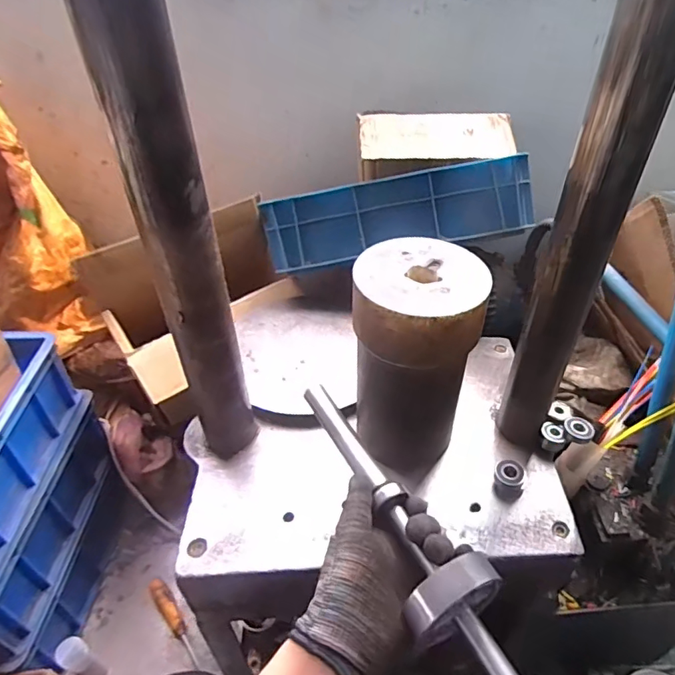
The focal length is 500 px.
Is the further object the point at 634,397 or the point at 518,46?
the point at 518,46

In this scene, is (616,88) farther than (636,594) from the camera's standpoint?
No

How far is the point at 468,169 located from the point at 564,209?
330 millimetres

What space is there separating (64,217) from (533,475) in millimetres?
950

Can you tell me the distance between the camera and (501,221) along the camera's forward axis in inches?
31.00

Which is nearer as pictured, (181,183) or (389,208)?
(181,183)

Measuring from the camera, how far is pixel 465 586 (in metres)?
0.346

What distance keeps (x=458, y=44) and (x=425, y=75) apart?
79 millimetres

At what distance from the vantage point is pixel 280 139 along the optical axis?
3.439 feet

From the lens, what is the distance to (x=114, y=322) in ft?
2.887

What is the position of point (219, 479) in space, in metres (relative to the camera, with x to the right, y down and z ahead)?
(-0.139, 0.175, 0.641)

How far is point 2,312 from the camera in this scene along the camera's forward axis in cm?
102.3

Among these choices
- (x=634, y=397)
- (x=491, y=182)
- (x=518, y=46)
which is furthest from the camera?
(x=518, y=46)

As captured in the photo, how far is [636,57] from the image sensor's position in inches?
14.23

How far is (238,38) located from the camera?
94.5 cm

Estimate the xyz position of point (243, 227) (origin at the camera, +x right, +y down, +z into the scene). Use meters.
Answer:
(-0.160, -0.195, 0.936)

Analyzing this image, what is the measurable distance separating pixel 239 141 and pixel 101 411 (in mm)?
609

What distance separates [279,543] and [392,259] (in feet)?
1.132

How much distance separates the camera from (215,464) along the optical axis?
26.01 inches

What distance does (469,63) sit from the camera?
36.83 inches

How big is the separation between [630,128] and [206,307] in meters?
0.426

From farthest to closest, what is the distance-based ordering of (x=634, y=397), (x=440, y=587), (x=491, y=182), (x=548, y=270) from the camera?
(x=491, y=182)
(x=634, y=397)
(x=548, y=270)
(x=440, y=587)

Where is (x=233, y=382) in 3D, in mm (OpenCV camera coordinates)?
(-118, 53, 615)
